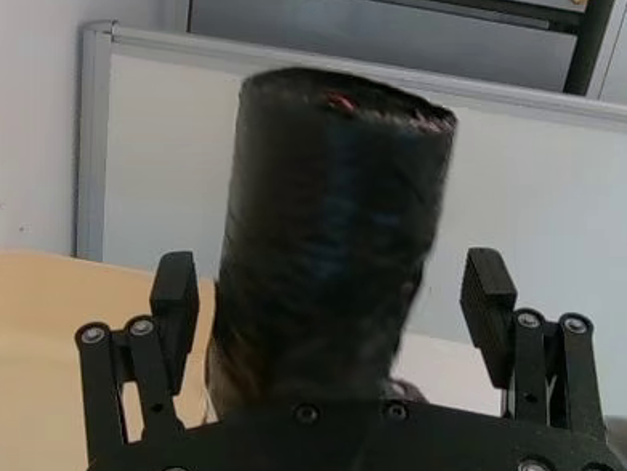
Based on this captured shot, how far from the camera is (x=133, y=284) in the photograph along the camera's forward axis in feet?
1.590

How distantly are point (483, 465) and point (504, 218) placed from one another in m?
0.664

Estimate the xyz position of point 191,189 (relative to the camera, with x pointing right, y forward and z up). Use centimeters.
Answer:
(-14.5, 75.8, 5.5)

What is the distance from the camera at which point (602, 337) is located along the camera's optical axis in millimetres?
787

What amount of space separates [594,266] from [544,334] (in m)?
0.668

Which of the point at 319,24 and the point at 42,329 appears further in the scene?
the point at 319,24

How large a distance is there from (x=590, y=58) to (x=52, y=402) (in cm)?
82.0

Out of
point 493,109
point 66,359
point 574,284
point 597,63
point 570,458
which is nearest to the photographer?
point 570,458

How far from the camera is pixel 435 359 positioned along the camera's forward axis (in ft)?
1.914

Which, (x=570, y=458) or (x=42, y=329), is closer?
(x=570, y=458)

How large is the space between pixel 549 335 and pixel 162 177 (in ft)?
2.150

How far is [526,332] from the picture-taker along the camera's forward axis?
0.484 ft

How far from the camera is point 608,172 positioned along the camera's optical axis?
70.8cm

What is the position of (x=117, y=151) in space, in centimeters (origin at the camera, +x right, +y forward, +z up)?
(-22.9, 74.3, 9.9)

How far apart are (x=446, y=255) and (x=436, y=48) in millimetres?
356

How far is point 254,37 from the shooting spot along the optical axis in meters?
0.950

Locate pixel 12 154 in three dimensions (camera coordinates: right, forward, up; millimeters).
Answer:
(-288, 606, 78)

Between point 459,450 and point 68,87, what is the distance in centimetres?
68.9

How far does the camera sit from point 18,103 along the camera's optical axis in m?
0.599

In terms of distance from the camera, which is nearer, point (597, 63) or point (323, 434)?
point (323, 434)

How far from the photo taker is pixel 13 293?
0.489 m

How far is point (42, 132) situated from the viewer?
659 millimetres

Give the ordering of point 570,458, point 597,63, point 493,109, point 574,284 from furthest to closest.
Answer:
point 597,63
point 574,284
point 493,109
point 570,458
